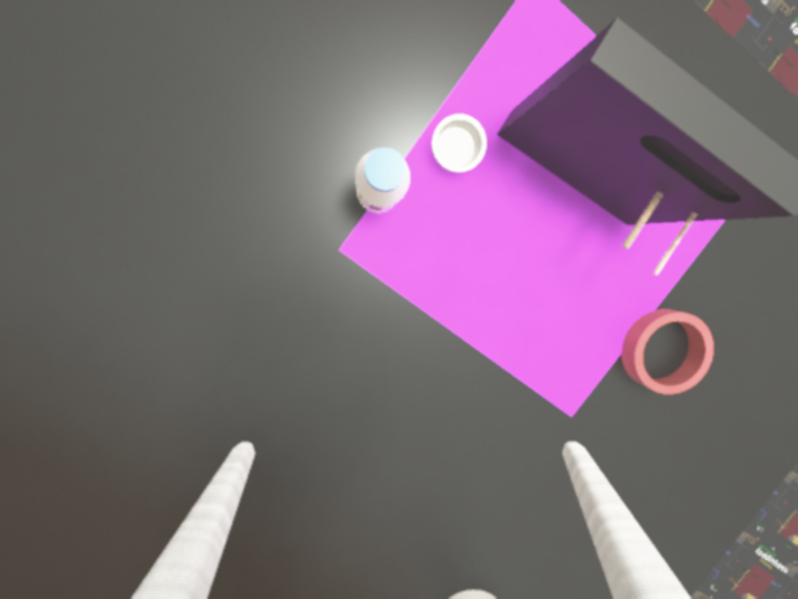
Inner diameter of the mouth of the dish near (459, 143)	4.6cm
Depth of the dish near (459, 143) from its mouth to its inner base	1.8cm
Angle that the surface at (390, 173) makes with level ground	0 degrees
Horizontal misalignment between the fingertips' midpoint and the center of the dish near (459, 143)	17.2cm
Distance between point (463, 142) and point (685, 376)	37.0cm
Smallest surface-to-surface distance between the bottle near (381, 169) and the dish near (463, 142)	4.1cm
